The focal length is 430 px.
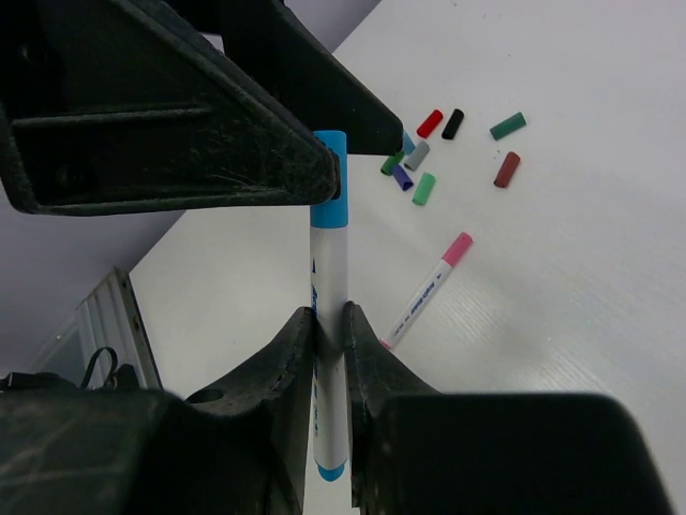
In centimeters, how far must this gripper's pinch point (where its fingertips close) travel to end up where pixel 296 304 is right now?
28.6

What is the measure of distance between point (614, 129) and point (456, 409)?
1.261 ft

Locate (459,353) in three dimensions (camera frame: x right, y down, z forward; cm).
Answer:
(8.8, 7.1, 32.4)

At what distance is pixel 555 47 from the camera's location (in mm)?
398

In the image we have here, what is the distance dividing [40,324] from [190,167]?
2.306 ft

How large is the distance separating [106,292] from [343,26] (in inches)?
20.71

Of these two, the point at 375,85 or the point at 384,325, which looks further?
the point at 375,85

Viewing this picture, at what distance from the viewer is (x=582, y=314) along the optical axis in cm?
29.1

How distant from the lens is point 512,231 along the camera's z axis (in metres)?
0.344

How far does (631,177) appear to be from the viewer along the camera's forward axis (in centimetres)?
31.3

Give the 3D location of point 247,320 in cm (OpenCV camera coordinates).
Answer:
(-10.6, 6.4, 45.8)

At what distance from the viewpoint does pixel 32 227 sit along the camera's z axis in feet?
1.847

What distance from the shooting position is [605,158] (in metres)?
0.329

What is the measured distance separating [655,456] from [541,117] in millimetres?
275

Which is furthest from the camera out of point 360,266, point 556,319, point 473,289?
point 360,266

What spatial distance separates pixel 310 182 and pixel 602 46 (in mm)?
398

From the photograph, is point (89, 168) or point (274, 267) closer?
point (89, 168)

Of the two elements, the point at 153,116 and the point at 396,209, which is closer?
the point at 153,116

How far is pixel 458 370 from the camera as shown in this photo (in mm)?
319

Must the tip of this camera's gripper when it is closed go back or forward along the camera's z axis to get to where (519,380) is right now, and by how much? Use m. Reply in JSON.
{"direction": "forward", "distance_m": 0.145}

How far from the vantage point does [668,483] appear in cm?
23.3

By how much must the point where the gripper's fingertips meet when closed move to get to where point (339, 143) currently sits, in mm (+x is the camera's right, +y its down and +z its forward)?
(3, -55, -21)

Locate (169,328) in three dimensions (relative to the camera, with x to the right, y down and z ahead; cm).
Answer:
(-21.6, 8.4, 52.1)

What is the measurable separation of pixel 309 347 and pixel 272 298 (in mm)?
340

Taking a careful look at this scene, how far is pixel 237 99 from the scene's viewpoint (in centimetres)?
9.9

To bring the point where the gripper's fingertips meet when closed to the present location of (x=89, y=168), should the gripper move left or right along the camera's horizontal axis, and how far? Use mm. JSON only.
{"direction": "left", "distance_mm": 65}

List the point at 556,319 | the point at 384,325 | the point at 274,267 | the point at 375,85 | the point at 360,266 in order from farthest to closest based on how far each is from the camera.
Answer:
1. the point at 375,85
2. the point at 274,267
3. the point at 360,266
4. the point at 384,325
5. the point at 556,319
